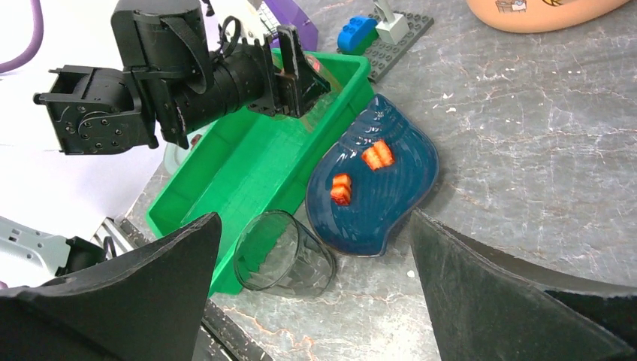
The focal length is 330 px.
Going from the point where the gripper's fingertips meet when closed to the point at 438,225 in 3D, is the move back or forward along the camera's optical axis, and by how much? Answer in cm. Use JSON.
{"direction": "back", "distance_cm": 2.9}

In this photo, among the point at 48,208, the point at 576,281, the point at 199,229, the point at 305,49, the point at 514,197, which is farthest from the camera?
the point at 48,208

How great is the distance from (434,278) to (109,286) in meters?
0.102

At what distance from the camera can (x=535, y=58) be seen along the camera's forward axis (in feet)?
1.196

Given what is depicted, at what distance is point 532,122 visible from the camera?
0.332 meters

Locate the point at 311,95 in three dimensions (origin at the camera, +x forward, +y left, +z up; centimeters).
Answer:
(39.2, 0.7, 10.3)

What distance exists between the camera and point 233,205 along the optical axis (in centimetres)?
52.5

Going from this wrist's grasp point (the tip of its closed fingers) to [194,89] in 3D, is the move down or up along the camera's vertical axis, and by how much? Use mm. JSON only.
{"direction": "up", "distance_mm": 100}

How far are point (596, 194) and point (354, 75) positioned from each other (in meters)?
0.282

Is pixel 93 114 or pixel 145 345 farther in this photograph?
pixel 93 114

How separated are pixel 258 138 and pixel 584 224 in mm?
465

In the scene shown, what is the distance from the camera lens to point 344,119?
17.13 inches

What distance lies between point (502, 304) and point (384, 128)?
344 millimetres

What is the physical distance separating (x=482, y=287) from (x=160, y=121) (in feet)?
0.974

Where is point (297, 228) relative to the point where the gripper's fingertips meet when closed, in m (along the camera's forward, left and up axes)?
(0.161, 0.017, -0.028)

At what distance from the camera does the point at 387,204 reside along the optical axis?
14.35 inches

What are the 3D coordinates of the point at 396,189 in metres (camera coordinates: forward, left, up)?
(0.368, -0.091, -0.010)

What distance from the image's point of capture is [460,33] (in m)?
0.443

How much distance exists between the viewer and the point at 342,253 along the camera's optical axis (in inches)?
13.53

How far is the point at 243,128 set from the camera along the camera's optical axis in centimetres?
59.4

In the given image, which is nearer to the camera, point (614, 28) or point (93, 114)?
point (93, 114)

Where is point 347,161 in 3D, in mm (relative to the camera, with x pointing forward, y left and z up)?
(415, -39, 25)

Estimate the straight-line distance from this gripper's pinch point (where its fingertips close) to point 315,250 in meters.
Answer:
0.189

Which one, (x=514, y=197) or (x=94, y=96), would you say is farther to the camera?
(x=514, y=197)

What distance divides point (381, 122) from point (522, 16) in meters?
0.191

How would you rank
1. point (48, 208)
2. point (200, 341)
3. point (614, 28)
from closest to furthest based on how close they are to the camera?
point (614, 28) → point (200, 341) → point (48, 208)

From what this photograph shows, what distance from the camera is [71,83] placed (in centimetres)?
28.7
